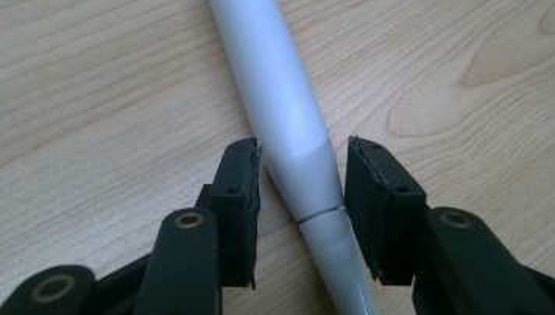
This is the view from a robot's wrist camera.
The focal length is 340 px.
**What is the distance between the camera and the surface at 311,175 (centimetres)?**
9.5 centimetres

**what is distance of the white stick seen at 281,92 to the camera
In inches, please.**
3.8 inches

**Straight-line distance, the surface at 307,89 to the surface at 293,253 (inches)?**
2.2 inches

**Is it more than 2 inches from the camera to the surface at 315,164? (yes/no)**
Yes

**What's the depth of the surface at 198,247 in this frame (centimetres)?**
6.2 centimetres

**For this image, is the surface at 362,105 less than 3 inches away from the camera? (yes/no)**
No

